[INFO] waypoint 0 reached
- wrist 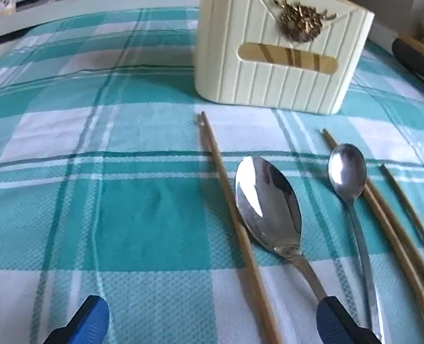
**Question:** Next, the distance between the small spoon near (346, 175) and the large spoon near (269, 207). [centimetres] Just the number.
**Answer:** 8.1

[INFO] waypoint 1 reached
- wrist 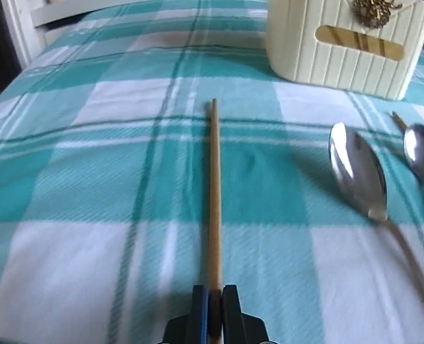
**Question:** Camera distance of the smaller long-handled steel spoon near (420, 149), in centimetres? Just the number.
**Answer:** 18.5

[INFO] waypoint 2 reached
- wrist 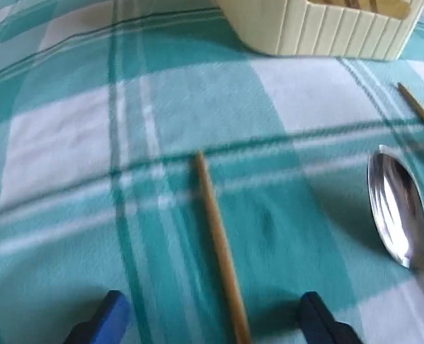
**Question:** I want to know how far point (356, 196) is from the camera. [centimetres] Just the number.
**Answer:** 14.0

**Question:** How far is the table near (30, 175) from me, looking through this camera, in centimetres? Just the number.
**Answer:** 14.7

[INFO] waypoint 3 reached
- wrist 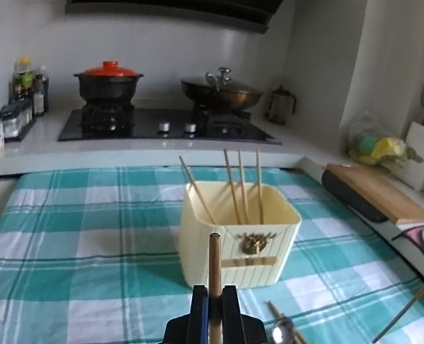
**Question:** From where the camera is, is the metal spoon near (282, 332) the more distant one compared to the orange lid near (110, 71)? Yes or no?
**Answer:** No.

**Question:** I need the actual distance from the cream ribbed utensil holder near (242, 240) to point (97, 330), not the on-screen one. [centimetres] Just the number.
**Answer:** 23.2

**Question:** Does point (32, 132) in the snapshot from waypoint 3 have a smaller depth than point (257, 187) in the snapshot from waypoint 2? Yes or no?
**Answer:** No.

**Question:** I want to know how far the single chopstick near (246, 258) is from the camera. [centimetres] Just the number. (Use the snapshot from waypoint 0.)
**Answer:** 15.5

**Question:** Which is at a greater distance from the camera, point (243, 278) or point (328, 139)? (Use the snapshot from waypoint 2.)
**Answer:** point (328, 139)

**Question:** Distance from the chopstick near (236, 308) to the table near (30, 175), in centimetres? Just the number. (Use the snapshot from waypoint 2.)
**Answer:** 13.9

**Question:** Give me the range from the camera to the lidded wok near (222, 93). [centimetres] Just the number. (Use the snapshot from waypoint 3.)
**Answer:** 96.0

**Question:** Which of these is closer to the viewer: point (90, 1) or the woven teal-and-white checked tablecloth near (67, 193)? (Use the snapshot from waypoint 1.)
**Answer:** woven teal-and-white checked tablecloth near (67, 193)

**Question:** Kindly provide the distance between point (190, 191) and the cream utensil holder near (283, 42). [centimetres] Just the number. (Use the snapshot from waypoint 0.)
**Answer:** 15.8

